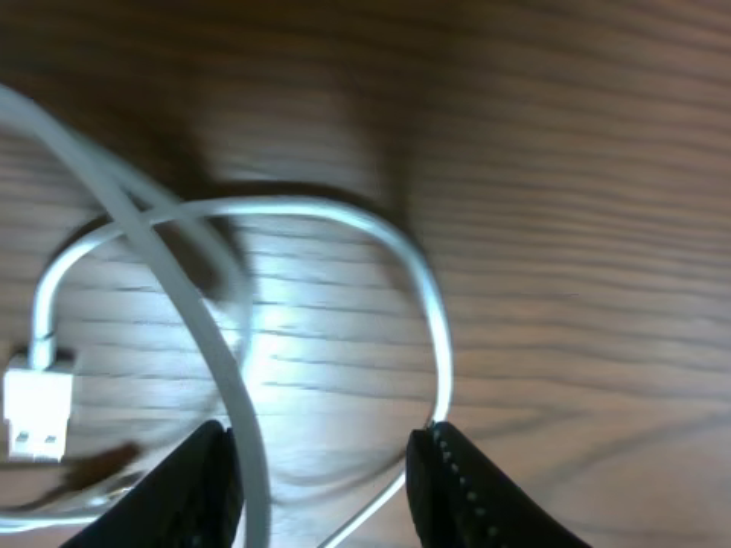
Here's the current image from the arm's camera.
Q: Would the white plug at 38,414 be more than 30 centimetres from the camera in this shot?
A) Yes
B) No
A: B
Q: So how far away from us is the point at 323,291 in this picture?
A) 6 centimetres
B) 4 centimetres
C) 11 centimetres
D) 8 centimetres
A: C
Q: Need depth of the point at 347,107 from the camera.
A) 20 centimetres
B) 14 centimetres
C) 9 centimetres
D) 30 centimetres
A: C
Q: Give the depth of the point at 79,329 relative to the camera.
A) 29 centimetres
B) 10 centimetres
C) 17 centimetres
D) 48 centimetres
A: B
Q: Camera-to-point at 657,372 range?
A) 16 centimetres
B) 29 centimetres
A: A
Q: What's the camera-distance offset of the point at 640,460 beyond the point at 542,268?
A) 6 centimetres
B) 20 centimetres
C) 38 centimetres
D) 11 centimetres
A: A
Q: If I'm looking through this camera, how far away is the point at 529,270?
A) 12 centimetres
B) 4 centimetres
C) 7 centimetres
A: A
